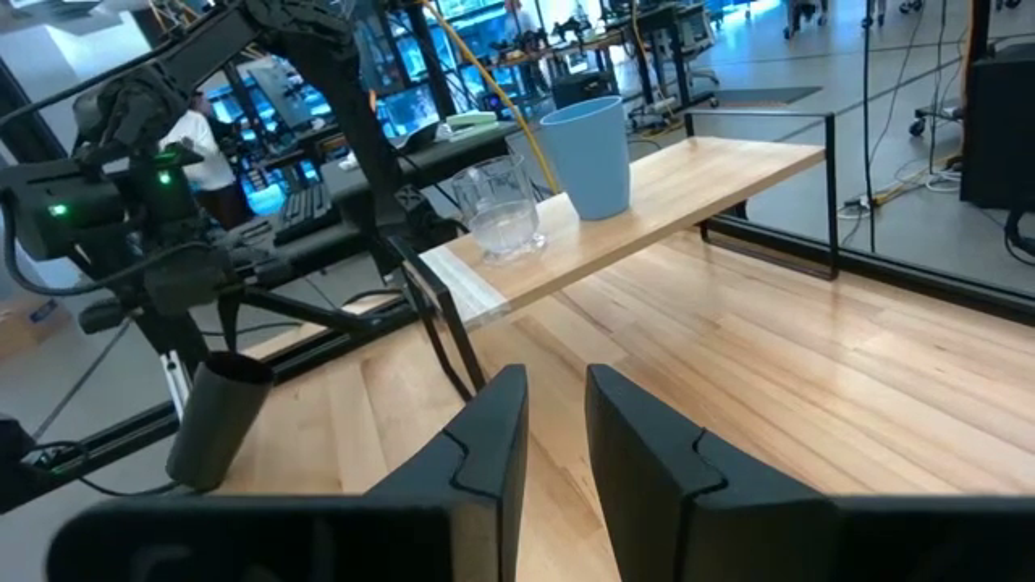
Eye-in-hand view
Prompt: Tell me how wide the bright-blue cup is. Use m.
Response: The bright-blue cup has a width of 0.072 metres.

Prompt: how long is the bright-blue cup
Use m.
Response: The span of the bright-blue cup along its longest direction is 0.115 metres.

